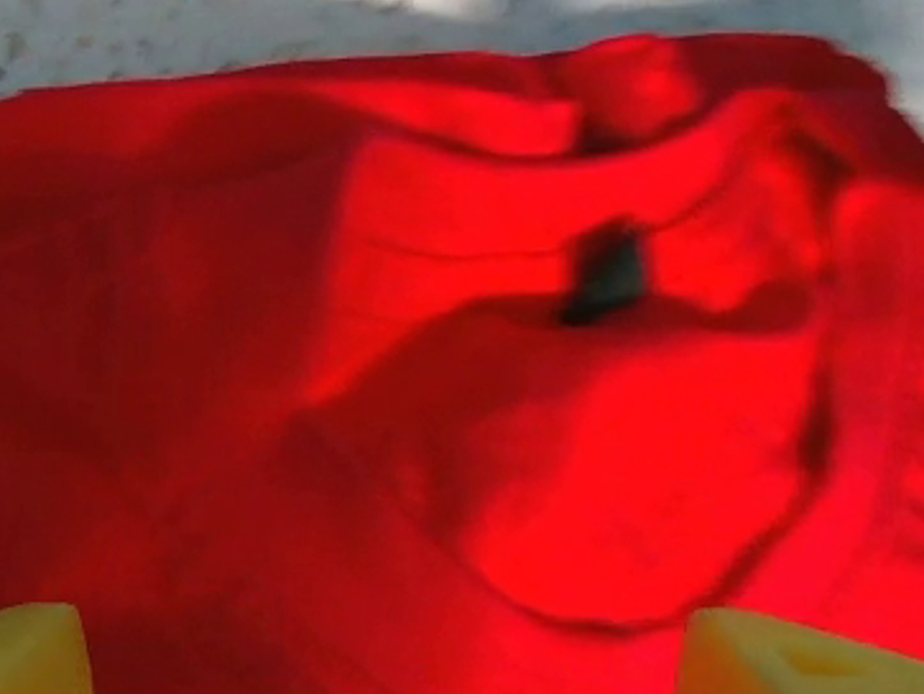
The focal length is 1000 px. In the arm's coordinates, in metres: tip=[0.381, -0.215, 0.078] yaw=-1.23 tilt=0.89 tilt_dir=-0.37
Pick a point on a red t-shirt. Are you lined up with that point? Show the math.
Red t-shirt: pixel (317, 450)
Where the gripper would land, going straight down: (233, 620)
Gap right in the image ≈ 0.012 m
Gap up in the image ≈ 0.020 m
Image right, in the arm's axes = (cos(yaw), sin(yaw)) = (cos(-1.23), sin(-1.23)) = (0.334, -0.942)
Image up, in the arm's axes = (-sin(yaw), cos(yaw)) = (0.942, 0.334)
Move = gap right × image right + gap up × image up = 0.012 × (0.334, -0.942) + 0.020 × (0.942, 0.334) = (0.023, -0.005) m
Goal = tip + move = (0.381, -0.215) + (0.023, -0.005) = (0.404, -0.220) m
Length of the move = √(0.023² + (-0.005)²) = 0.024 m
Lined up (within 0.02 m)? 0.024 ≥ 0.02, so no
